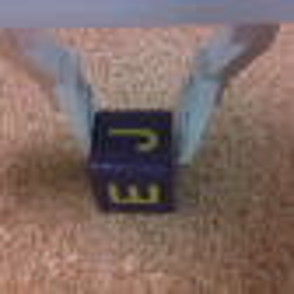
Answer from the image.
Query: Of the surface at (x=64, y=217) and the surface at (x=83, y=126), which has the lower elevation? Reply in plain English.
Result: The one that's lower is the surface at (x=64, y=217).
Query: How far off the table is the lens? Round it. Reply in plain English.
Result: The lens's height over the table is 0.15 metres.
